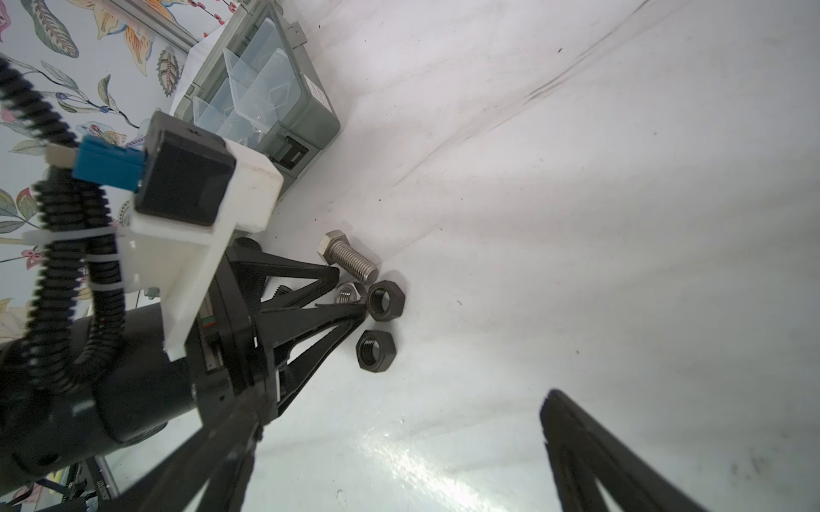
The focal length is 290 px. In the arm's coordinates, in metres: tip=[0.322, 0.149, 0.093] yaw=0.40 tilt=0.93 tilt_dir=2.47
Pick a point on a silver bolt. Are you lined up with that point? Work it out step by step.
Silver bolt: at (334, 251)
Going straight down, the gripper lands at: (476, 378)
Error right in the picture ≈ -0.097 m
Error up in the picture ≈ 0.080 m
Picture right, in the arm's axes = (cos(yaw), sin(yaw)) = (cos(0.40), sin(0.40)) = (0.921, 0.389)
Picture up, in the arm's axes = (-sin(yaw), cos(yaw)) = (-0.389, 0.921)
Move = error right × picture right + error up × picture up = -0.097 × (0.921, 0.389) + 0.080 × (-0.389, 0.921) = (-0.120, 0.036) m
New position = tip + move = (0.322, 0.149) + (-0.120, 0.036) = (0.202, 0.185) m
Distance to move = √((-0.120)² + 0.036²) = 0.125 m
Lined up (within 0.02 m)? 0.125 ≥ 0.02, so no
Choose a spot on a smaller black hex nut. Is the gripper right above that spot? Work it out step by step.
Smaller black hex nut: at (374, 347)
Going straight down, the gripper lands at: (476, 378)
Error right in the picture ≈ -0.069 m
Error up in the picture ≈ 0.015 m
Picture right, in the arm's axes = (cos(yaw), sin(yaw)) = (cos(0.40), sin(0.40)) = (0.921, 0.389)
Picture up, in the arm's axes = (-sin(yaw), cos(yaw)) = (-0.389, 0.921)
Move = error right × picture right + error up × picture up = -0.069 × (0.921, 0.389) + 0.015 × (-0.389, 0.921) = (-0.069, -0.013) m
New position = tip + move = (0.322, 0.149) + (-0.069, -0.013) = (0.253, 0.136) m
Distance to move = √((-0.069)² + (-0.013)²) = 0.070 m
Lined up (within 0.02 m)? 0.070 ≥ 0.02, so no
